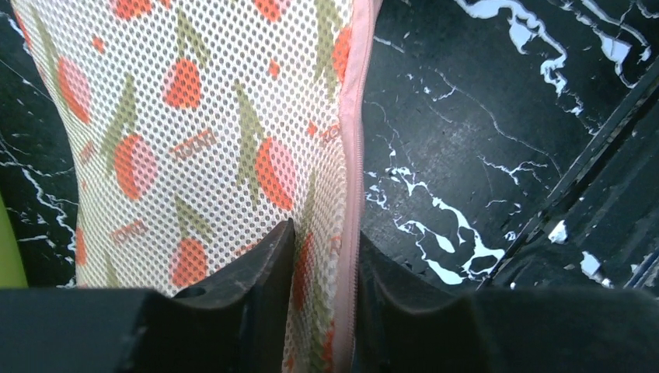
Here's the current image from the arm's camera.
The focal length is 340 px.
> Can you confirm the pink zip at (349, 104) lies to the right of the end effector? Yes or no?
Yes.
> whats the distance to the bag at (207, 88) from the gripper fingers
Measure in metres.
0.079 m away.
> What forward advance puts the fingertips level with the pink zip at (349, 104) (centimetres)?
3.0 cm.
